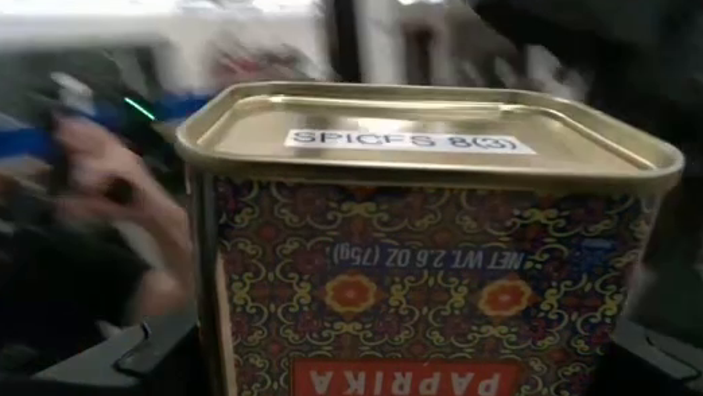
Distance of the spot at x=539, y=136 from the lens? 7.4 cm
What is the distance between the spot at x=411, y=291 and the spot at x=214, y=371, measured point to point? 3.3 cm
Between the spot at x=388, y=332 and the spot at x=368, y=31, which is at greater depth? the spot at x=368, y=31
What distance is the spot at x=411, y=291 from the camera at? 6.3 cm
